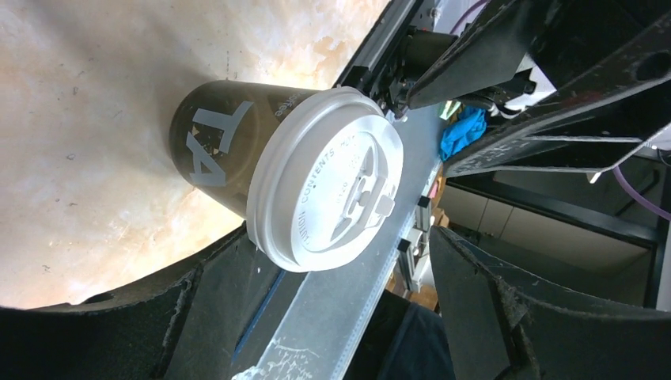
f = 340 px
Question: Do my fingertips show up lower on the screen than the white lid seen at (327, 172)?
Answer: Yes.

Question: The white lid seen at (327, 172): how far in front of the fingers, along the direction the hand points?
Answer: The gripper's remaining advance to be level with the white lid seen at (327, 172) is 12 millimeters.

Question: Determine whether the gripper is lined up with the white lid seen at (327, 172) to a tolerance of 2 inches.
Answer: yes

